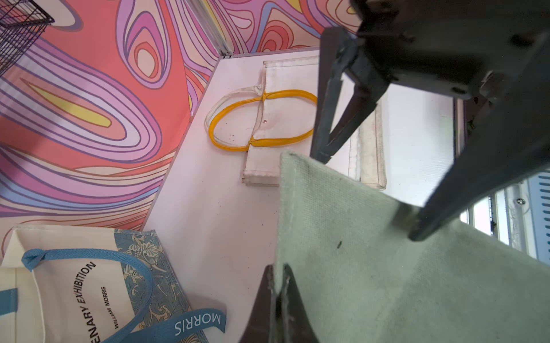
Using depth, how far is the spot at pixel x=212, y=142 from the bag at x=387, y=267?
It comes to 21.3 inches.
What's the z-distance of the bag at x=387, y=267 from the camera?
I'd estimate 4.8 inches.
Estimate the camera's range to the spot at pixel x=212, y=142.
I'd say 22.6 inches.
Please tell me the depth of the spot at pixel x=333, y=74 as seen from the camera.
Depth: 4.8 inches.
